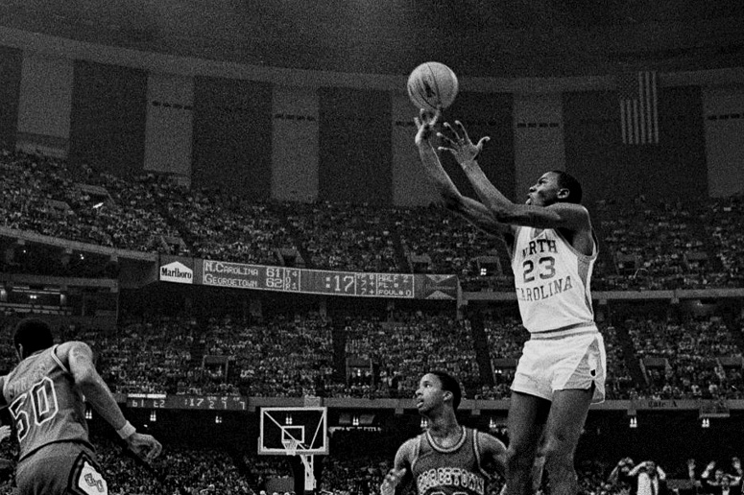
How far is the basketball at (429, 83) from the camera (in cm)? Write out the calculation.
Edge pixels: (406, 86), (458, 86)
True span ≈ 29.6 cm
Span in the image = 458 − 406 = 52 px
Focal length ≈ 1010 px
Distance from the camera = focal length × true span / span in the image = 1010 × 29.6 / 52 = 574.9 cm
